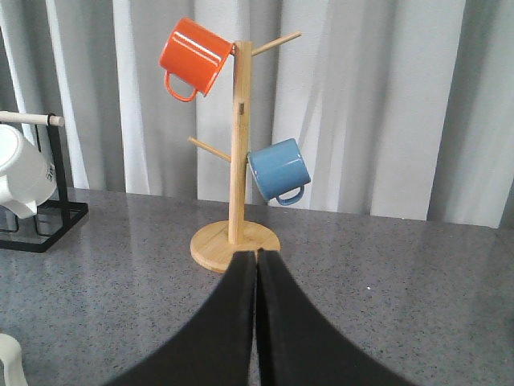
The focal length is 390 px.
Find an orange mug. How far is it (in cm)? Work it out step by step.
Pixel: (195, 54)
Endpoints: (164, 48), (215, 77)
Apparent size = √((215 − 164)² + (77 − 48)²) = 59 px
Physical size ≈ 6.7 cm
Distance from the camera = focal length × physical size / apparent size = 390 × 6.7 / 59 = 44.3 cm
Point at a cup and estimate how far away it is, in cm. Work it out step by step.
Pixel: (27, 176)
Endpoints: (28, 140), (28, 216)
Apparent size = 216 − 140 = 76 px
Physical size ≈ 10.0 cm
Distance from the camera = focal length × physical size / apparent size = 390 × 10.0 / 76 = 51.3 cm
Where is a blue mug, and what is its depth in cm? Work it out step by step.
Pixel: (277, 166)
Endpoints: (256, 183), (305, 164)
Apparent size = √((305 − 256)² + (183 − 164)²) = 53 px
Physical size ≈ 6.8 cm
Distance from the camera = focal length × physical size / apparent size = 390 × 6.8 / 53 = 50.0 cm
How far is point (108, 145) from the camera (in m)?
0.745
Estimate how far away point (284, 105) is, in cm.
64.4
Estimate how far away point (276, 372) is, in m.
0.060
